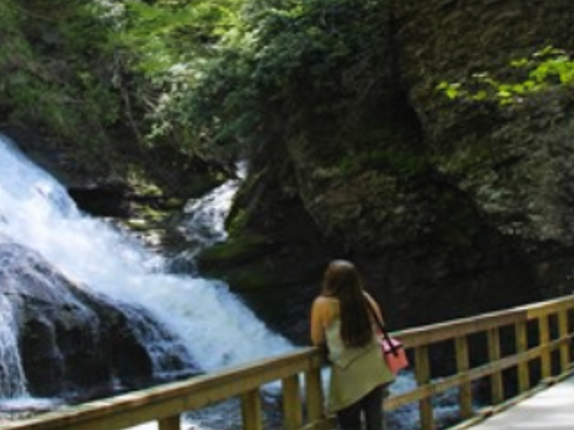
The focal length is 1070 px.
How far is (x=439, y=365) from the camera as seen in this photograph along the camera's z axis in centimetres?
1453

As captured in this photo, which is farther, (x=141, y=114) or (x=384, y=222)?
(x=141, y=114)

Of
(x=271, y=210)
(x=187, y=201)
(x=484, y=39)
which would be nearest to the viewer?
(x=484, y=39)

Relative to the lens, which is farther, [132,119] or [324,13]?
[132,119]

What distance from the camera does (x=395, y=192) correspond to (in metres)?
14.4

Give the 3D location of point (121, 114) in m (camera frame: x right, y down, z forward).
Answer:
(-3.52, -2.13, 22.60)

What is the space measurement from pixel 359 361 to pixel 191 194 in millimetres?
15752

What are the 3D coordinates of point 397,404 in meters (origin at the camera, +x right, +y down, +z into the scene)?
(0.64, 1.11, 6.56)

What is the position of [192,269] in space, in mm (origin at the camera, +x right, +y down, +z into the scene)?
(-1457, 830, 16586)

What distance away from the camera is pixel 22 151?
66.9 ft

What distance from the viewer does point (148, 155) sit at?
72.1 feet

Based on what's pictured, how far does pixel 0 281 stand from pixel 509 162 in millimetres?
6739

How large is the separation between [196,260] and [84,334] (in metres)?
3.05

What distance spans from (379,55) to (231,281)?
401 centimetres

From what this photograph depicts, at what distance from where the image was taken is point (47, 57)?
22.9 m

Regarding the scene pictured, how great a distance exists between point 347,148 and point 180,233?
482cm

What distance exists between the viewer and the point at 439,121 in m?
13.9

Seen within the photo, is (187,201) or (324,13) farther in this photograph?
(187,201)

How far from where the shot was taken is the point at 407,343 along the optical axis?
21.0ft

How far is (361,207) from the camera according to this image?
47.4ft

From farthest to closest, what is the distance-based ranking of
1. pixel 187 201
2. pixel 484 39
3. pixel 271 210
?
pixel 187 201 > pixel 271 210 > pixel 484 39

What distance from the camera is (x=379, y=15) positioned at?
46.8 feet

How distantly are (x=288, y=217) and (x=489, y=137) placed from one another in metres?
4.00
